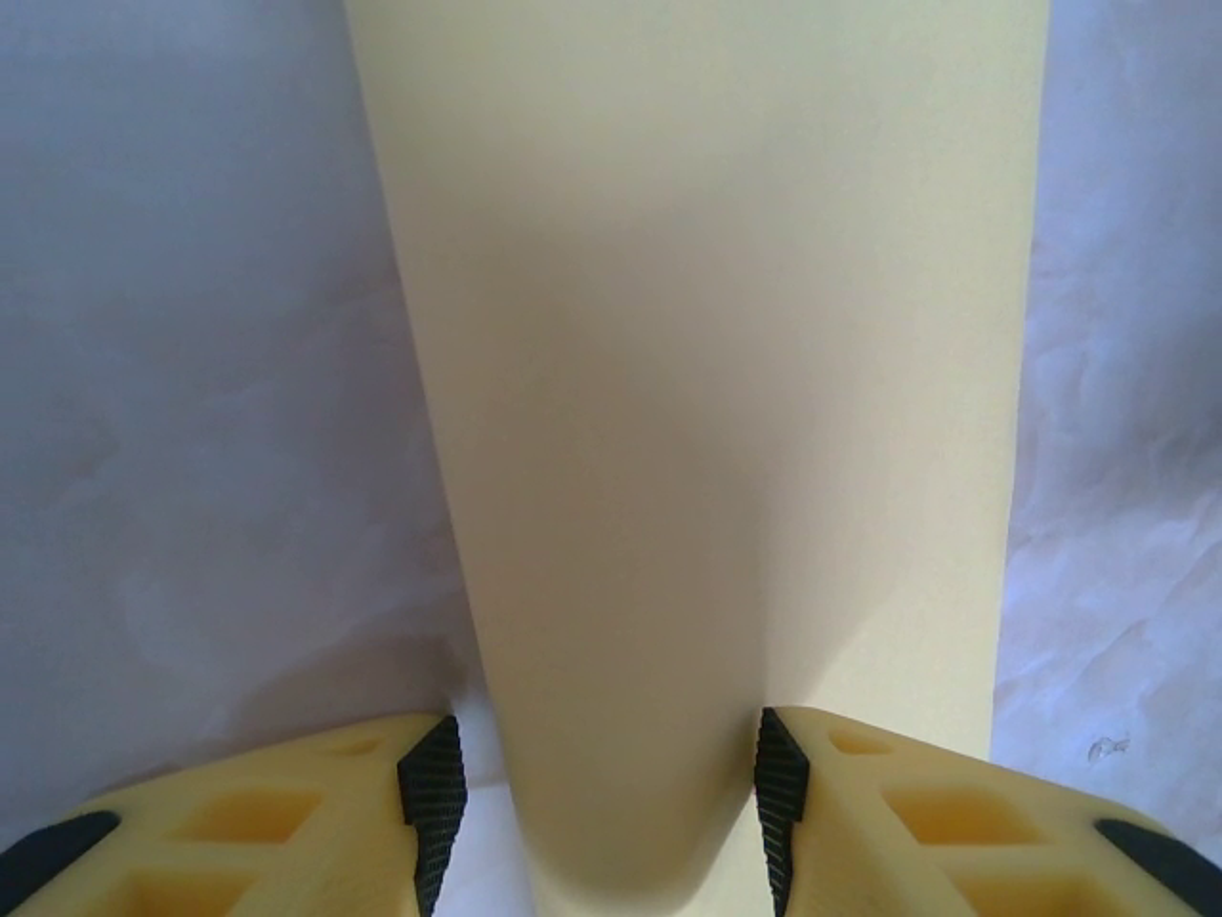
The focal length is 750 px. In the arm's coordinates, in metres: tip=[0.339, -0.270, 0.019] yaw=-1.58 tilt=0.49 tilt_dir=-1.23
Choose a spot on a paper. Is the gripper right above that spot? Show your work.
Paper: at (726, 381)
Going straight down, the gripper lands at: (584, 712)
Offset right in the image ~ 0.019 m
Offset up in the image ~ 0.043 m
Image right, in the arm's axes = (cos(yaw), sin(yaw)) = (cos(-1.58), sin(-1.58)) = (-0.009, -1.000)
Image up, in the arm's axes = (-sin(yaw), cos(yaw)) = (1.000, -0.009)
Move = offset right * image right + offset up * image up = 0.019 * (-0.009, -1.000) + 0.043 * (1.000, -0.009) = (0.043, -0.019) m
Goal = tip + move = (0.339, -0.270) + (0.043, -0.019) = (0.382, -0.289) m
Distance to move = sqrt(0.043**2 + (-0.019)**2) = 0.047 m
Lined up (within 0.02 m)? 0.047 >= 0.02, so no
